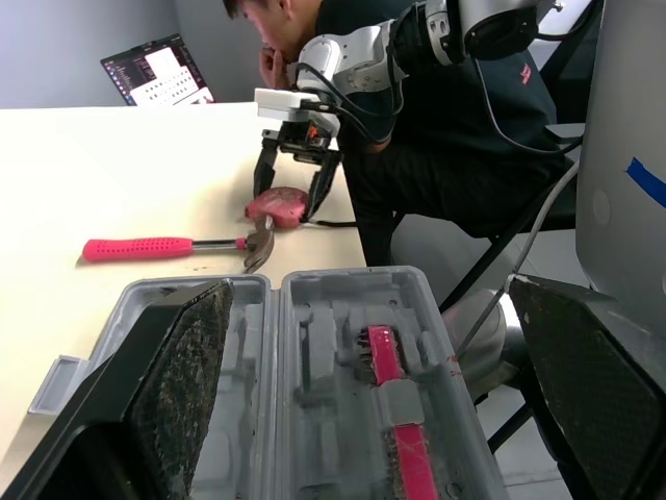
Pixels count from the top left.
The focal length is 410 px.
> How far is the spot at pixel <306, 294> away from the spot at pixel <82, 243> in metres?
0.246 metres
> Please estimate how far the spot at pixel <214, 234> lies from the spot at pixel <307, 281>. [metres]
0.133 metres
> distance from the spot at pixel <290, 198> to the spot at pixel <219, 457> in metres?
0.263 metres
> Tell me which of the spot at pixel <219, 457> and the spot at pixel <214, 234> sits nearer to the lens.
the spot at pixel <219, 457>
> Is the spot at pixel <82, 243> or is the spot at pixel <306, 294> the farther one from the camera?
the spot at pixel <82, 243>
